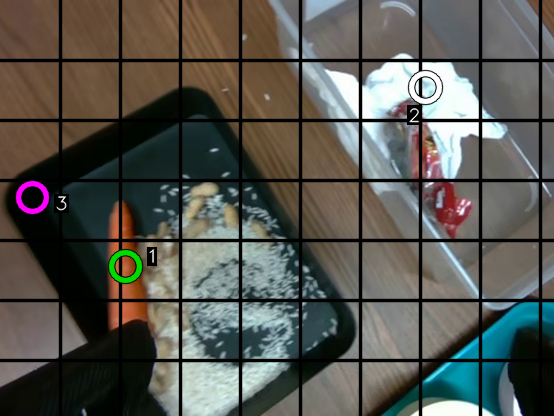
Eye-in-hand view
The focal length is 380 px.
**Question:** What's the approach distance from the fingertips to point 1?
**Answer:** approximately 19.3 cm

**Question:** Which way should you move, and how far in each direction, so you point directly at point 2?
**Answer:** 9.2 cm right / 1.7 cm up

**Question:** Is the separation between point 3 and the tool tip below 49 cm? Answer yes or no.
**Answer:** yes

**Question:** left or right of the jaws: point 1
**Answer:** left

